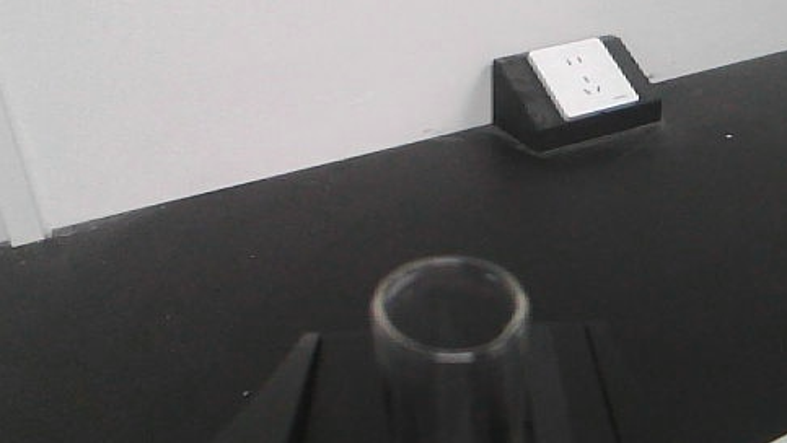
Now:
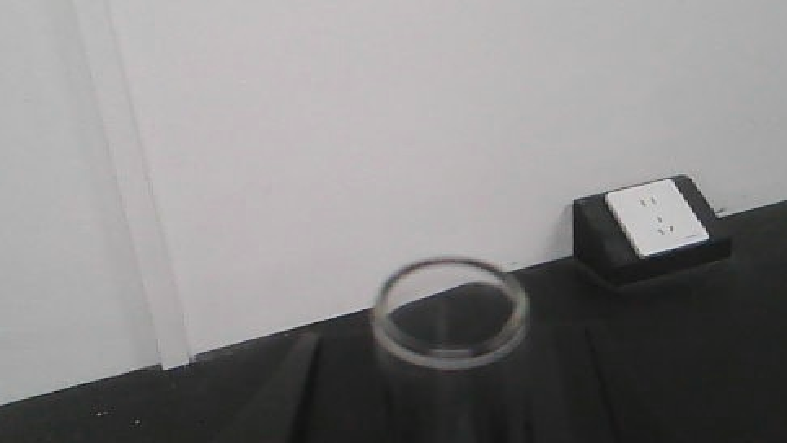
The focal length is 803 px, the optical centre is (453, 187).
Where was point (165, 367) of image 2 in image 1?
[14, 244]
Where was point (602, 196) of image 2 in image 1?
[524, 55]
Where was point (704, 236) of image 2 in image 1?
[634, 97]
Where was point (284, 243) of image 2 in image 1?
[154, 101]
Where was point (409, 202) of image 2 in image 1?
[304, 56]
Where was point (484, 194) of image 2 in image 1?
[392, 50]
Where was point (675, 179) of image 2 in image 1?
[603, 39]
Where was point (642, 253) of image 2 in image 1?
[568, 115]
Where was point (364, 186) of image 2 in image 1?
[249, 34]
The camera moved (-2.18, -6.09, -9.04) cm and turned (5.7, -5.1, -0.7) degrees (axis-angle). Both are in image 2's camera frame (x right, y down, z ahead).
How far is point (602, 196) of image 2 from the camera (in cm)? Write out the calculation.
Match in image 1: (524, 55)
Lens distortion: small
Corrected for the turn = (524, 55) rotated by (-5.7, 5.1, 0.7) degrees = (597, 136)
Disparity in y = 136 - 196 = -60 px
Pixels from centre = 136 - 187 = -51 px
Depth = (focal length * move down - pixels from centre * move ahead) / disparity = (803 * (-6.09) - (-51) * (-9.04)) / (-60) = (-4890.27 - 461.04) / (-60) = -5351.31 / (-60) = 89.2 cm
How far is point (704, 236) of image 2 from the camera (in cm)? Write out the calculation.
Match in image 1: (634, 97)
Lens distortion: small
Corrected for the turn = (634, 97) rotated by (-5.7, 5.1, 0.7) degrees = (710, 179)
Disparity in y = 179 - 236 = -57 px
Pixels from centre = 179 - 187 = -8 px
Depth = (focal length * move down - pixels from centre * move ahead) / disparity = (803 * (-6.09) - (-8) * (-9.04)) / (-57) = (-4890.27 - 72.32) / (-57) = -4962.59 / (-57) = 87.1 cm
